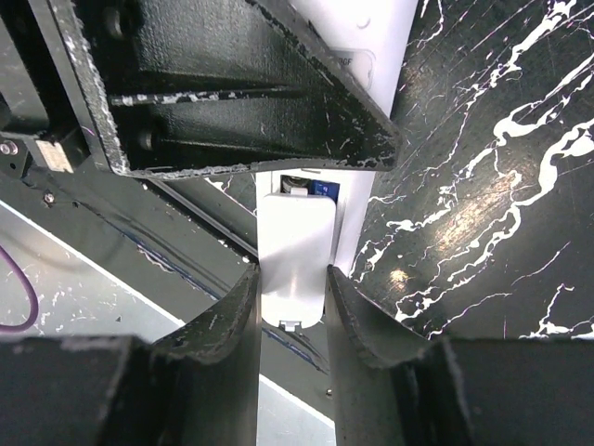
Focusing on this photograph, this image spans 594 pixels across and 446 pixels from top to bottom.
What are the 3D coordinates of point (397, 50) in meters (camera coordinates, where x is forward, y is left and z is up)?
(0.100, -0.027, 0.049)

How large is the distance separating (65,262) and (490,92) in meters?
0.435

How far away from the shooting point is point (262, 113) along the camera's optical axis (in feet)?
0.335

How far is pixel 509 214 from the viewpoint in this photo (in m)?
0.277

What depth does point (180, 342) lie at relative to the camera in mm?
74

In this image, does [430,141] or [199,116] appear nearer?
[199,116]

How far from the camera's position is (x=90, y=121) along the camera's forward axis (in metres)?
0.091

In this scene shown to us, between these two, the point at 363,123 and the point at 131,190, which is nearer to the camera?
the point at 363,123

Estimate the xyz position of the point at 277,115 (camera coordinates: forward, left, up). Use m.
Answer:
(0.102, 0.006, 0.031)

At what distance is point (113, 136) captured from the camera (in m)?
0.093

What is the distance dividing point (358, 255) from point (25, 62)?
0.890 ft

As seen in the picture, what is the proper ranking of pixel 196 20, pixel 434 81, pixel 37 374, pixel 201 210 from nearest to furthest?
1. pixel 37 374
2. pixel 196 20
3. pixel 434 81
4. pixel 201 210

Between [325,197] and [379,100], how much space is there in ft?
0.123

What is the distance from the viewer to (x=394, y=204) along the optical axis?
29.2cm

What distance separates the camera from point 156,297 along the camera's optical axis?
1.279ft

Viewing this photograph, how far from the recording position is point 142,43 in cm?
9.1

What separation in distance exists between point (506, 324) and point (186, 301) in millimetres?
311
